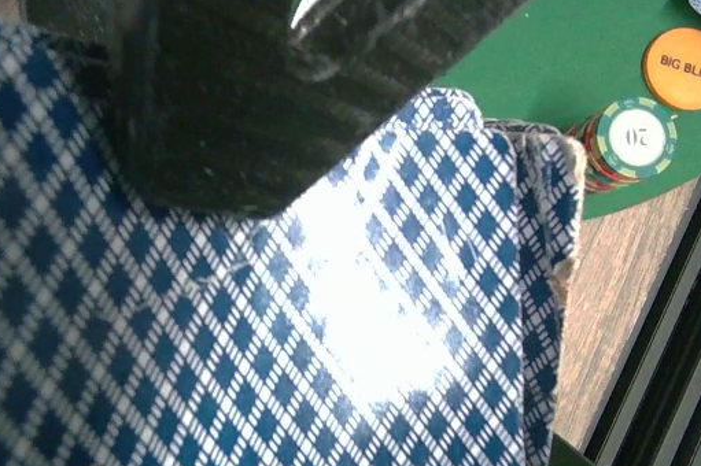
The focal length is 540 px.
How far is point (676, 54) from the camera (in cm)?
30.4
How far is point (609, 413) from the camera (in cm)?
29.5
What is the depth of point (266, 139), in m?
0.04
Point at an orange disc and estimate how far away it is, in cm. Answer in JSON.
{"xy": [686, 70], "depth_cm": 30.3}
